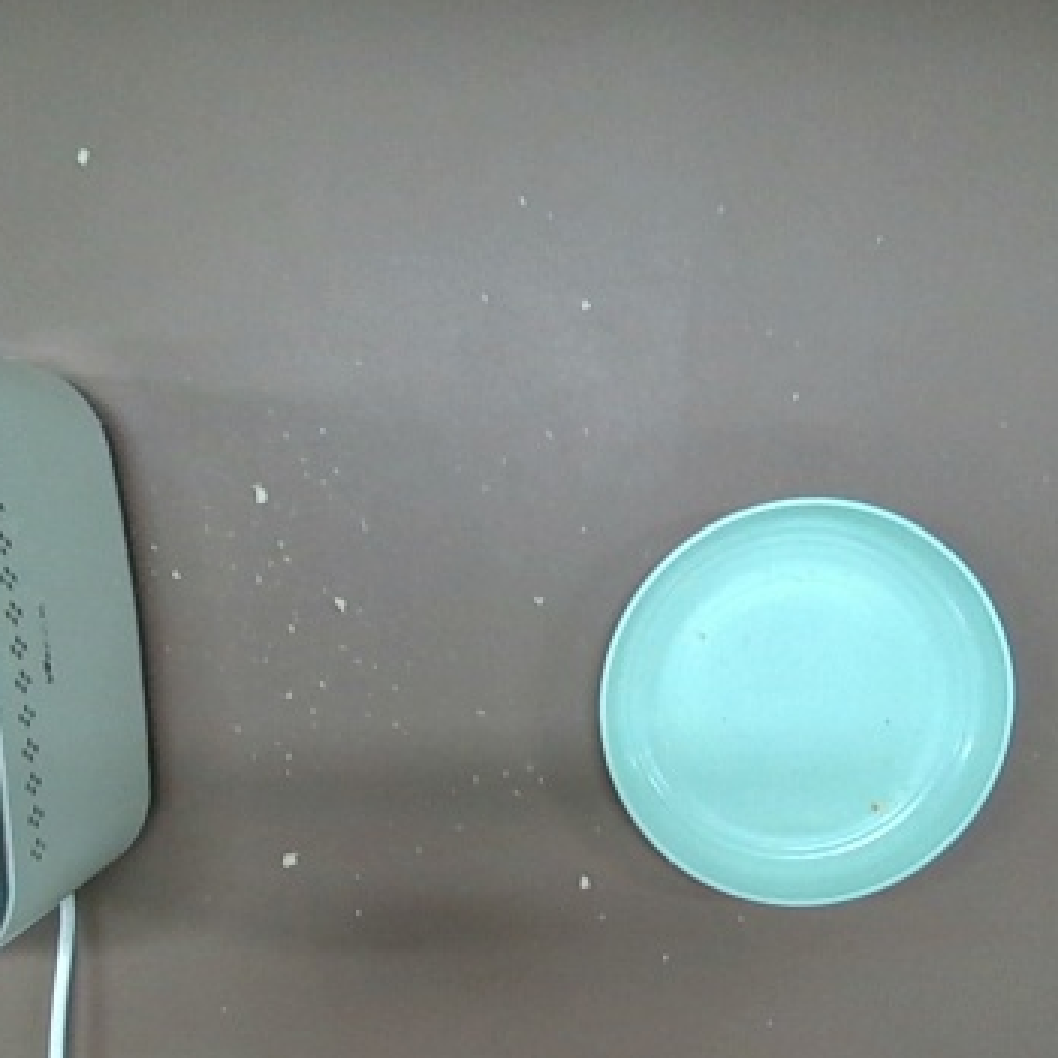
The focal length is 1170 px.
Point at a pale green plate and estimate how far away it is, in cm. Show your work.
Location: (806, 670)
Endpoints: (601, 703), (1011, 703)
Apparent size = 1011 - 601 = 410 px
Real size ≈ 19.9 cm
Distance = focal length × real size / apparent size = 1170 × 19.9 / 410 = 56.8 cm
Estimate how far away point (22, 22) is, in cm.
54.2
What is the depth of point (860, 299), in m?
0.553
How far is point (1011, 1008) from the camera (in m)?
0.605
